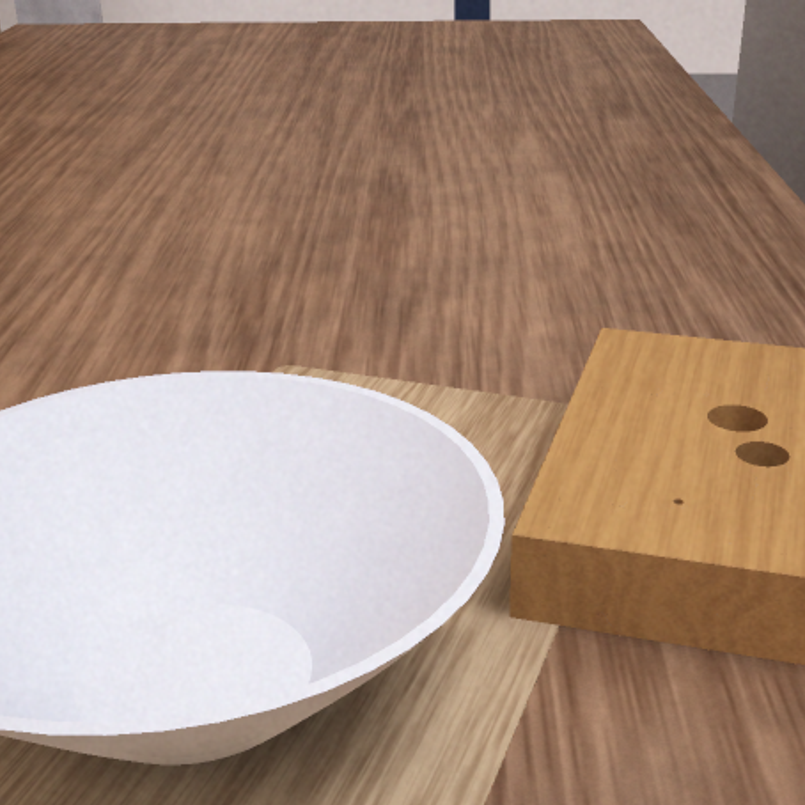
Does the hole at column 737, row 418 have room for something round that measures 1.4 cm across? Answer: Yes
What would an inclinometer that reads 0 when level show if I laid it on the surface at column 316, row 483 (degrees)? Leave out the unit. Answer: 47
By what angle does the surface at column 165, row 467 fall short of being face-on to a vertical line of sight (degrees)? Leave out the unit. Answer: 47
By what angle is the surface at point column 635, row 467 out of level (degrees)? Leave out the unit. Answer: 0
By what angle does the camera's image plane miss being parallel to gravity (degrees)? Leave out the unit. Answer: 26
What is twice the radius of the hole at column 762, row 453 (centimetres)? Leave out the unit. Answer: 2.2
